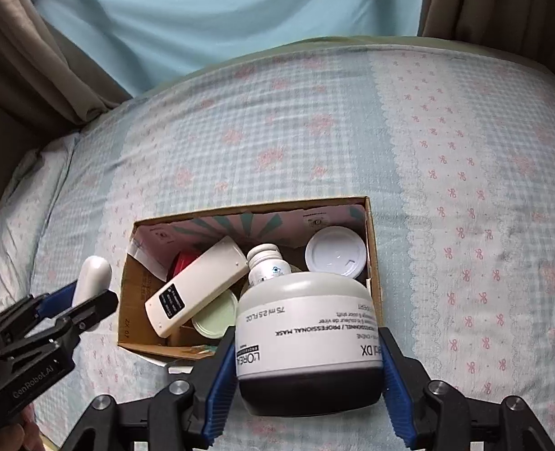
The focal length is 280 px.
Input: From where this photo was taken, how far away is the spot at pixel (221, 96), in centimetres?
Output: 52.6 cm.
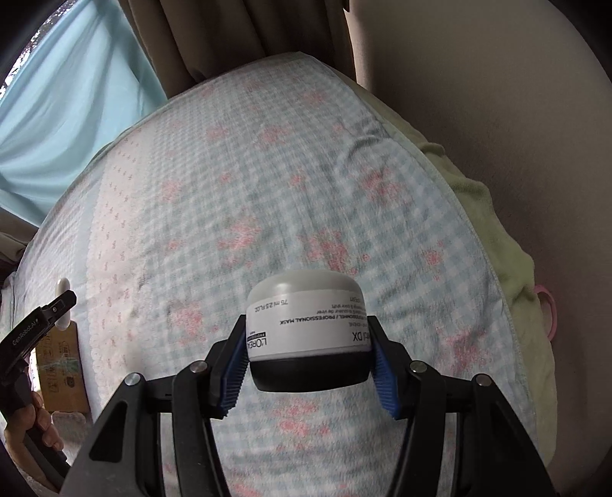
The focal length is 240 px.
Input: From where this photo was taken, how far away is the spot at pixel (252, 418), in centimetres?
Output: 16.5 cm.
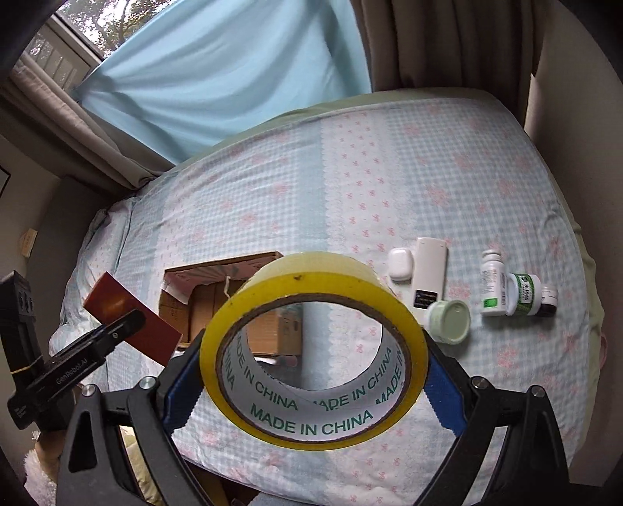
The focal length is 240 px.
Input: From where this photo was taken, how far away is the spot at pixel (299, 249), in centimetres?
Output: 46.7 cm.
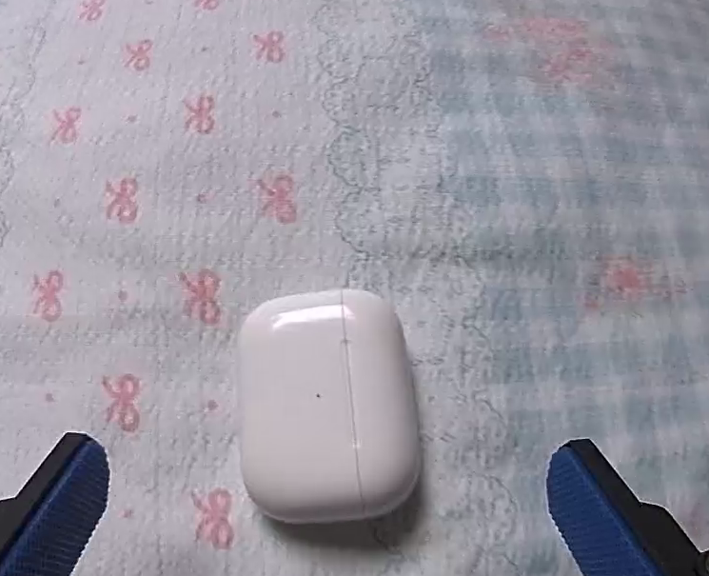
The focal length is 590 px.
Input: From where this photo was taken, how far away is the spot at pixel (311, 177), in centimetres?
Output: 17.8 cm.
